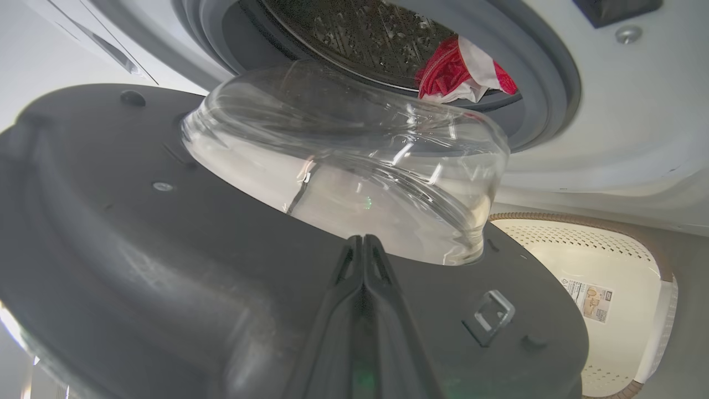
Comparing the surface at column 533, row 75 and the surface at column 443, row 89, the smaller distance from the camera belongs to the surface at column 533, row 75.
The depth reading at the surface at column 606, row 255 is 41.0 cm.
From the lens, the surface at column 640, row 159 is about 19.5 cm away.
